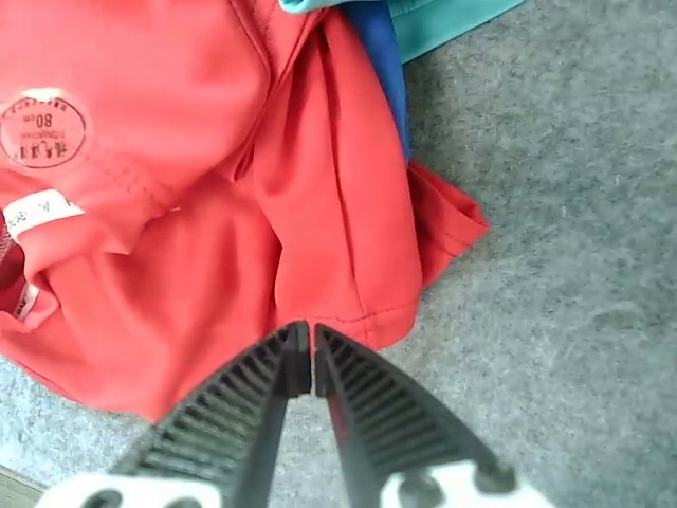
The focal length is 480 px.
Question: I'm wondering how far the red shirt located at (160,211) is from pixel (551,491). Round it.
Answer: roughly 21 centimetres

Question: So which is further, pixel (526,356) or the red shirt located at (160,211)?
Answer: pixel (526,356)

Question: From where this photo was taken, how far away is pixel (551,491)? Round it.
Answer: roughly 22 centimetres

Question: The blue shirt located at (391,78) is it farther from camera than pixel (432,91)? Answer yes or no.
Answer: no

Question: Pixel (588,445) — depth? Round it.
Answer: roughly 22 centimetres

